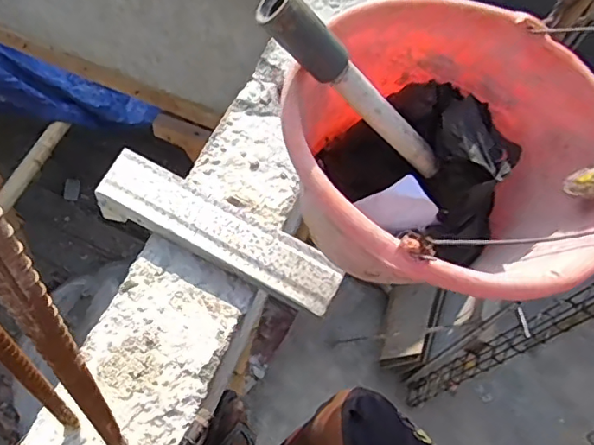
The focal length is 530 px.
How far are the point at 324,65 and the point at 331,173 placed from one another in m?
0.161

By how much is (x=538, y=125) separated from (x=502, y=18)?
0.100 metres

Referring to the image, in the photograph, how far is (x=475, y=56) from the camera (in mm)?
463

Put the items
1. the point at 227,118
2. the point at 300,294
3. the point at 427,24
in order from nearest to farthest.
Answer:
the point at 427,24
the point at 300,294
the point at 227,118

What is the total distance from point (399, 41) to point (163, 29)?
0.783m

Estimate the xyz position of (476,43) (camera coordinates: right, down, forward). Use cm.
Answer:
(13.5, -13.8, 45.3)

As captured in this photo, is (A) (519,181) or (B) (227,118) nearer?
(A) (519,181)

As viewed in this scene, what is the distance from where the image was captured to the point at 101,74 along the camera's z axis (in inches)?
50.58

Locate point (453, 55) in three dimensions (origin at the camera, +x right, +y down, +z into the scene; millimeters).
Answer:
(122, -134, 467)

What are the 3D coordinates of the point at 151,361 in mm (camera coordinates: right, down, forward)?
(-164, 156, 561)

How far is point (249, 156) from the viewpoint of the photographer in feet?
2.441

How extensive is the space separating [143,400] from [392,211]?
32.0 cm

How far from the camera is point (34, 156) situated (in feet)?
7.387

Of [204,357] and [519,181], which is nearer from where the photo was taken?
[519,181]

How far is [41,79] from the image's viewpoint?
2282 mm

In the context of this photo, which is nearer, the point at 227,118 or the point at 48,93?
the point at 227,118

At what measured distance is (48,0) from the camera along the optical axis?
1.136 m

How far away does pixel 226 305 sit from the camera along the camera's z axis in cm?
61.7

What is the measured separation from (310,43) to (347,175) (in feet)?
0.579

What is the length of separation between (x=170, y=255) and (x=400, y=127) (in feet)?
1.061

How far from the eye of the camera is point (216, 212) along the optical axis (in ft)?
2.110

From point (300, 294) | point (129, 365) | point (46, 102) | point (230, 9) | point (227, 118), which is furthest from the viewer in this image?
point (46, 102)

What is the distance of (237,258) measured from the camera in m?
0.619
